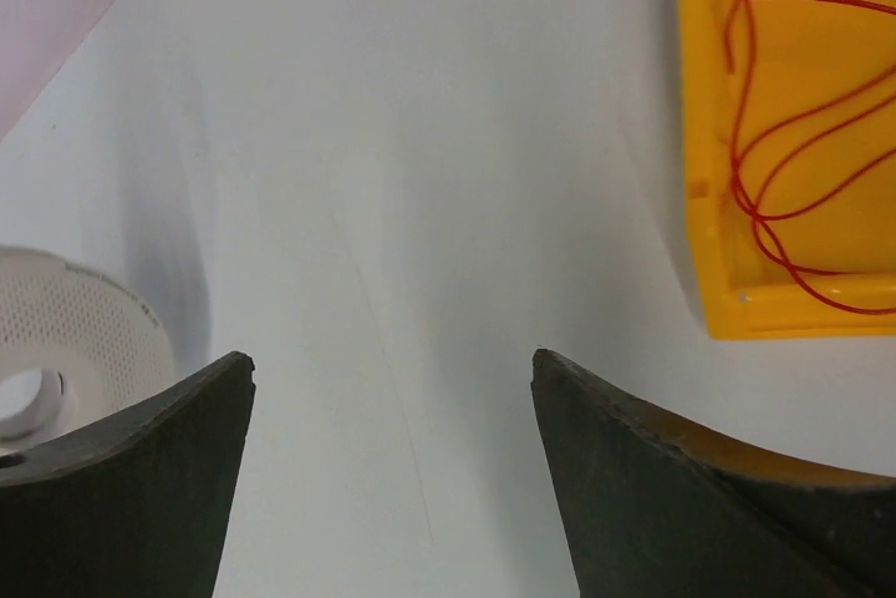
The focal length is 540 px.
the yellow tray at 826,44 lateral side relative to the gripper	right
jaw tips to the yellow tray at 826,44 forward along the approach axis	15.4 centimetres
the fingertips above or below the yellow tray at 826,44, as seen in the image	below
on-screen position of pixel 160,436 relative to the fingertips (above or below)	below
